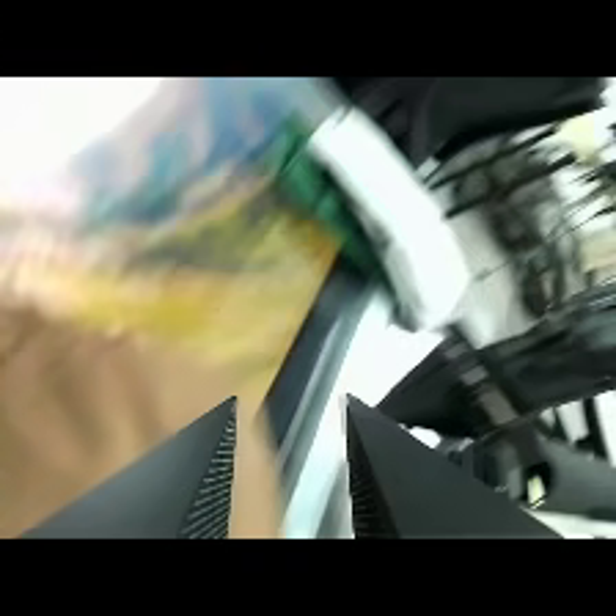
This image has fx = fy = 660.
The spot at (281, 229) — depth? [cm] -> Approx. 81.4 centimetres
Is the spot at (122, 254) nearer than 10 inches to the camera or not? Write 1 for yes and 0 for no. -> 0
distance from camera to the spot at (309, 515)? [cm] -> Approx. 64.2 centimetres
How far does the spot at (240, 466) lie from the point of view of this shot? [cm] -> Approx. 61.1 centimetres
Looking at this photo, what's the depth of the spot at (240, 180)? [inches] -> Approx. 31.5 inches
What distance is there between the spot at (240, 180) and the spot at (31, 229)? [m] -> Approx. 0.302 metres
